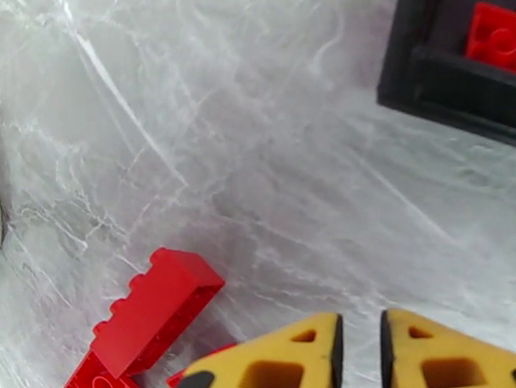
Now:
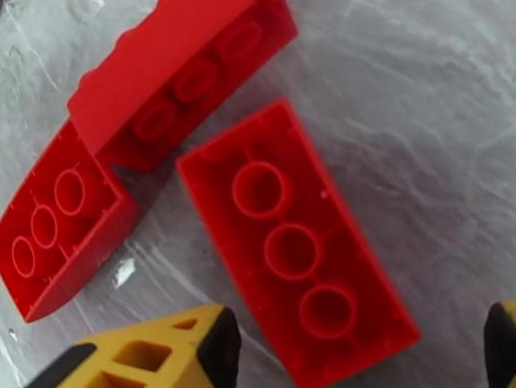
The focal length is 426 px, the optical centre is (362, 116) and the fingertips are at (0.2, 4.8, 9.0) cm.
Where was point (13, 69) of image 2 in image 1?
[30, 282]
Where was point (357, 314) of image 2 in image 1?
out of view
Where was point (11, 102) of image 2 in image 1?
[35, 307]
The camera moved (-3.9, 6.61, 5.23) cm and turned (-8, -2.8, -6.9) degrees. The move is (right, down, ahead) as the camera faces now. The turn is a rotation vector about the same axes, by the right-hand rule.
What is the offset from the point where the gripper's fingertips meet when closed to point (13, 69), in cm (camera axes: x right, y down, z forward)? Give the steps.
In image 1: (30, 282)
Lens distortion: too large to triangulate
Depth ≈ 12.8 cm
Right of the camera ≈ -14.7 cm
Down from the camera ≈ -2.0 cm
Offset = (right, down, depth) - fingertips = (-14.7, -2.0, 12.8) - (0.2, 4.8, 9.0) = (-14.9, -6.8, 3.8) cm
Between the fingers? no
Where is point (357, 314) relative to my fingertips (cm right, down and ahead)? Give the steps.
In image 1: out of view, so can't triangulate
Depth ≈ 8.5 cm
Right of the camera ≈ -0.1 cm
Down from the camera ≈ 4.3 cm
Offset = (right, down, depth) - fingertips = (-0.1, 4.3, 8.5) - (0.2, 4.8, 9.0) = (-0.3, -0.5, -0.5) cm
Between the fingers? yes
